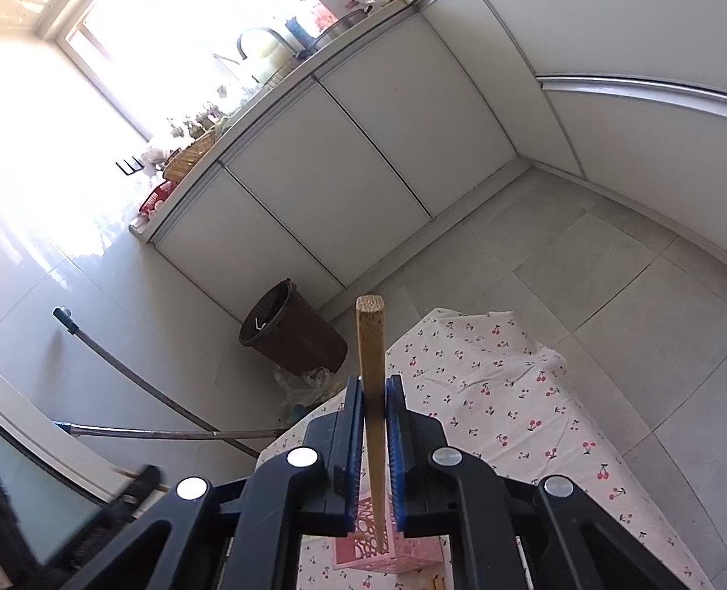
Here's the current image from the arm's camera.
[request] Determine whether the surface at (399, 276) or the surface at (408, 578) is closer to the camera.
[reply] the surface at (408, 578)
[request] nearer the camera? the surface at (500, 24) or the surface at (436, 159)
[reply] the surface at (500, 24)
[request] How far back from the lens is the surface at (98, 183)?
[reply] approximately 1012mm
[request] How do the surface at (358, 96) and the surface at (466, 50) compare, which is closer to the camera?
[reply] the surface at (466, 50)
